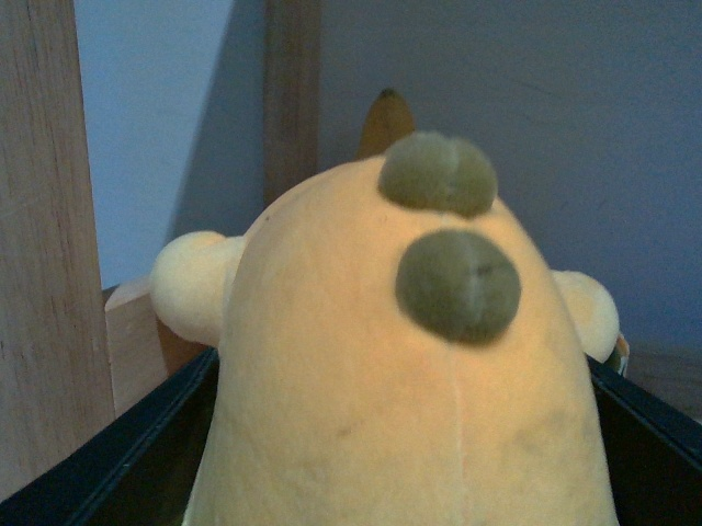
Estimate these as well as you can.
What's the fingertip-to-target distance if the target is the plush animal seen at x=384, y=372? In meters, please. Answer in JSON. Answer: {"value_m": 0.036}
